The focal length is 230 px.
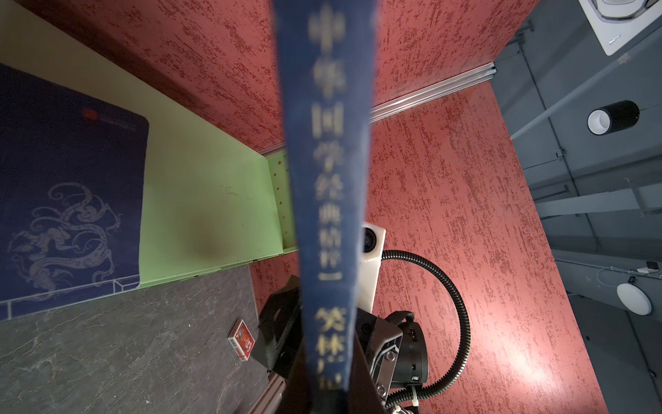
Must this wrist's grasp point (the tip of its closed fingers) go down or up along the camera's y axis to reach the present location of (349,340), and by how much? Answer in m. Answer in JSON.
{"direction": "up", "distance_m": 0.021}

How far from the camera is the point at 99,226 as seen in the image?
162 millimetres

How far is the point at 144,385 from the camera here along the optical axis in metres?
0.423

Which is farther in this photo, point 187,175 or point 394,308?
point 394,308

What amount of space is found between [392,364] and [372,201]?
25.81 inches

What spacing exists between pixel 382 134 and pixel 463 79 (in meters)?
0.290

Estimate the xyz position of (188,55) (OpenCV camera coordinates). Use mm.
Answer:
(-256, -257, 425)

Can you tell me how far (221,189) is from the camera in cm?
33.3

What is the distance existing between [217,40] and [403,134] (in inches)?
23.71

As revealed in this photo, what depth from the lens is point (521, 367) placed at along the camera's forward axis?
67.4 centimetres

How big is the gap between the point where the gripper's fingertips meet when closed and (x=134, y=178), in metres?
0.193

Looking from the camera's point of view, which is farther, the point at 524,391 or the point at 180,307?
the point at 524,391

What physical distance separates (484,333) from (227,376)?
2.441 ft

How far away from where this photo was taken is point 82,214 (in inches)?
6.05

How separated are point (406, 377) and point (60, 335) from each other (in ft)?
1.570

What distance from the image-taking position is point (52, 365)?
0.322 meters

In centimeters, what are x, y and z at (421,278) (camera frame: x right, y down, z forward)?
(30.2, 22.1, 75.6)

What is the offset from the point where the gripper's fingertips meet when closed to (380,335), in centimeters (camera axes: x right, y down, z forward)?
(3.9, 4.0, 8.0)

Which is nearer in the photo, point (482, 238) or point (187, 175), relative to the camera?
point (187, 175)

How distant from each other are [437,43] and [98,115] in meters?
0.657

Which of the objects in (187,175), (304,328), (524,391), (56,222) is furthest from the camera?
(524,391)

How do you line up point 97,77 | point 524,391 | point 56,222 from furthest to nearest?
point 524,391 > point 97,77 > point 56,222

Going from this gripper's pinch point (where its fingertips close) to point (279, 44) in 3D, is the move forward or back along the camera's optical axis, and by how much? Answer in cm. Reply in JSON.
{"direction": "back", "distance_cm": 6.1}

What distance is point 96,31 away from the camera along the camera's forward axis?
1.156 ft

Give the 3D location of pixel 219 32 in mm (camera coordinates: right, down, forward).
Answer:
(-186, -277, 398)

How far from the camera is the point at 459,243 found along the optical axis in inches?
29.00

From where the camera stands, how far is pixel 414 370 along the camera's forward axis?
239 millimetres
